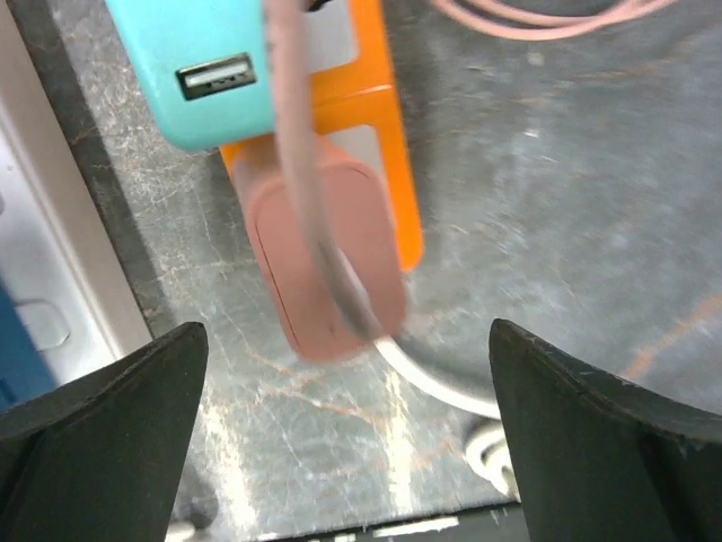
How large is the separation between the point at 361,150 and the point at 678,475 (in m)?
0.100

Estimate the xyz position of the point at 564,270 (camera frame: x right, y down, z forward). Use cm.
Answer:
(8.2, 0.0, 19.7)

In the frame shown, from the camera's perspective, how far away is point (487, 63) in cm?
15.7

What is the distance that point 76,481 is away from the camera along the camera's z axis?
0.258ft

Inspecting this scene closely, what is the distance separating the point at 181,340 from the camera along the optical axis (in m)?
0.128

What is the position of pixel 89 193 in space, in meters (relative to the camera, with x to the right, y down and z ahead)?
(-0.089, -0.025, 0.158)

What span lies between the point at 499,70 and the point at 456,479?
0.192m

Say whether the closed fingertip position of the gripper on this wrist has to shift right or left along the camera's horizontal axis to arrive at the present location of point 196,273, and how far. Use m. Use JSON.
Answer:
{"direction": "left", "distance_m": 0.055}

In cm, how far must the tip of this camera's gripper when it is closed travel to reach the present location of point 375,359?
5.9

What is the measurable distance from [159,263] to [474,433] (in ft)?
0.528

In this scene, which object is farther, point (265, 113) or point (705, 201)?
point (705, 201)

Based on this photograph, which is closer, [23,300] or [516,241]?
[23,300]

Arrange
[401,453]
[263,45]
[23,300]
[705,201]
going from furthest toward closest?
[401,453]
[705,201]
[23,300]
[263,45]

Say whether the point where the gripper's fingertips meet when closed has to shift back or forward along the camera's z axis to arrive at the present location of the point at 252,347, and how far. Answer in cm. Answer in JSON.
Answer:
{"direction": "forward", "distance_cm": 4.4}

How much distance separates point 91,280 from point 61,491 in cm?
8.4

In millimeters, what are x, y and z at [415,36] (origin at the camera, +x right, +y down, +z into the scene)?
(17, -72, 150)

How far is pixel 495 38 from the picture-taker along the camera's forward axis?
15.4cm

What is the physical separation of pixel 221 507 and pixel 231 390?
0.240 ft

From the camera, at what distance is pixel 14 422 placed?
7.7 cm

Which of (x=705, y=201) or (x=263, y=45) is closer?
(x=263, y=45)

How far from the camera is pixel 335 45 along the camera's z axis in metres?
0.118

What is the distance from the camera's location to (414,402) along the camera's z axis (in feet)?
0.717

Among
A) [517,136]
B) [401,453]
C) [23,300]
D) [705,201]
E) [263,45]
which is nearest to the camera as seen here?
[263,45]

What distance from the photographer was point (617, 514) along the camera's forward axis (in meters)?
0.079

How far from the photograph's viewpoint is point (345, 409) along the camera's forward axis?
21.5 centimetres

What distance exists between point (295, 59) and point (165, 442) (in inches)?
3.59

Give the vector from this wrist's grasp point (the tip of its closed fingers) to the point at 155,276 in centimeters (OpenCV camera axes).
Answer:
(-7.0, -1.7, 2.5)
